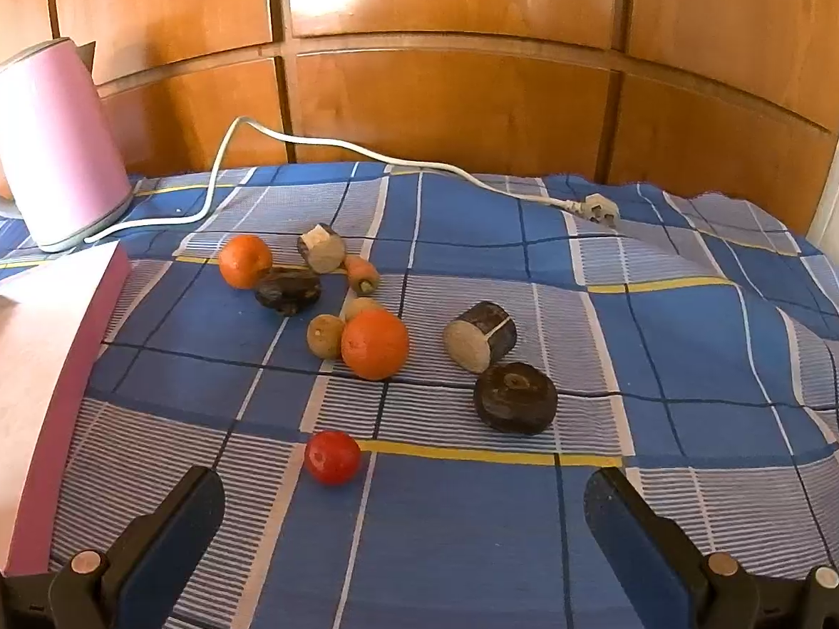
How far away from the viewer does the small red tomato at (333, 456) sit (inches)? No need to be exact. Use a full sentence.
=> The small red tomato at (333, 456) appears at a camera distance of 7 inches.
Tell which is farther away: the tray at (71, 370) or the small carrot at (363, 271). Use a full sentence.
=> Seen from the camera, of the tray at (71, 370) and the small carrot at (363, 271) the further one is the small carrot.
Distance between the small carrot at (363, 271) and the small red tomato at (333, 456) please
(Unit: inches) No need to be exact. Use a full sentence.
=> In the real scene, the small carrot at (363, 271) and the small red tomato at (333, 456) are separated by 6 inches, point to point.
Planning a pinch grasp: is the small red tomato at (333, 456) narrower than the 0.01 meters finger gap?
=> no
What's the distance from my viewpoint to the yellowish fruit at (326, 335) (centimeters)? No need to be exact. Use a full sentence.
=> The yellowish fruit at (326, 335) sits 25 centimeters from the camera.
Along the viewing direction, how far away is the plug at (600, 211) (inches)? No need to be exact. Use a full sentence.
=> From the viewpoint of this photo, the plug at (600, 211) is 15 inches away.
